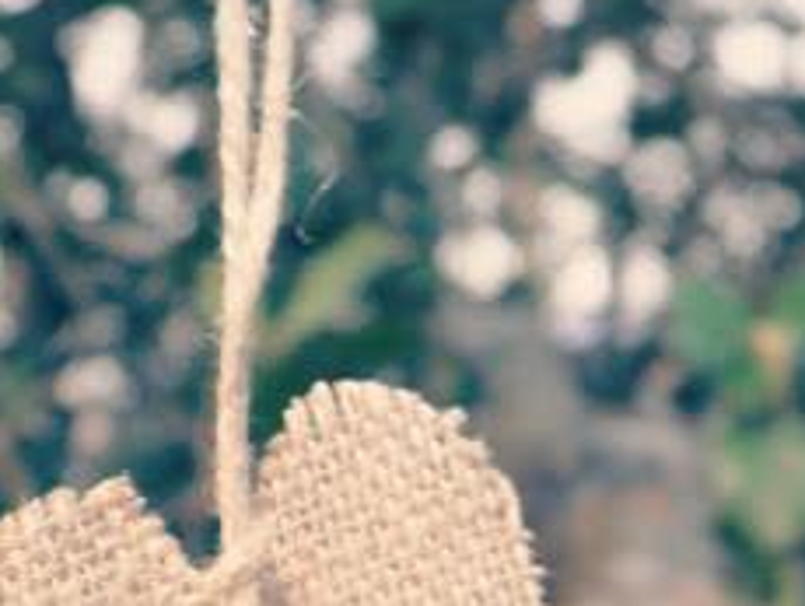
* **the green leaf at x=782, y=481 camera depth (cm):** 90.7
